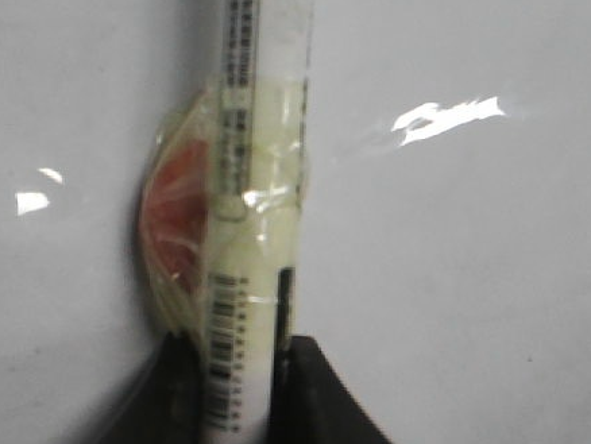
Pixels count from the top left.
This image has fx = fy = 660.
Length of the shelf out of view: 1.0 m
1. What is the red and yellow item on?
A greyish-white surface
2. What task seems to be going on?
The gripper seems to be holding or moving a pen-like stick above a wrapped item.
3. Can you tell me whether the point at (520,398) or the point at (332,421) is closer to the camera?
the point at (332,421)
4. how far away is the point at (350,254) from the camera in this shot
about 131 mm
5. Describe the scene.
A pale, pen-like stick with a barcode and small printed text runs from the top of the view down to dark gripper fingers at the bottom. Behind it is a shiny, clear-wrapped item with red and pale yellow colouring. The background is a plain greyish-white surface with a few bright reflections.
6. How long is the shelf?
The shelf is 1.0 m long.
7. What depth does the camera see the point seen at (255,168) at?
about 92 mm
